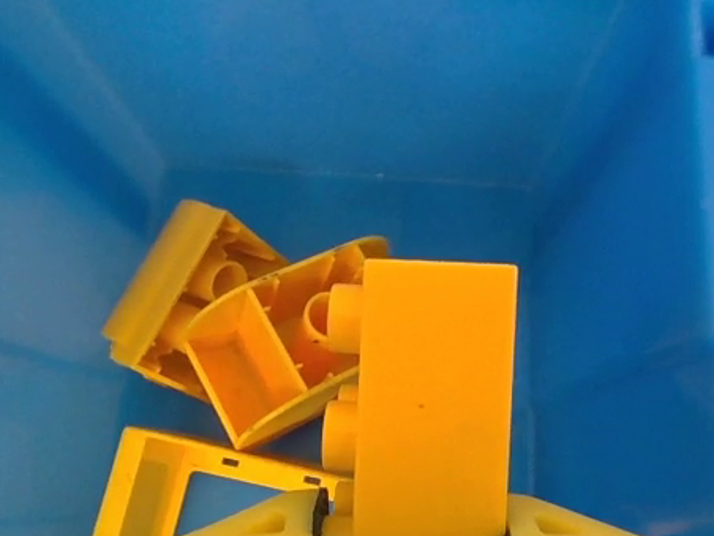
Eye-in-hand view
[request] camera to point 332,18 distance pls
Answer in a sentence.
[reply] Point 332,18 sits 13.6 centimetres from the camera.
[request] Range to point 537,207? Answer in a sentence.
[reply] The distance from the camera to point 537,207 is 19.0 centimetres.
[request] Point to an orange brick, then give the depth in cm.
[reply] 432,437, 7.3 centimetres
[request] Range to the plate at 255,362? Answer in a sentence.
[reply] This photo doesn't show any plate.
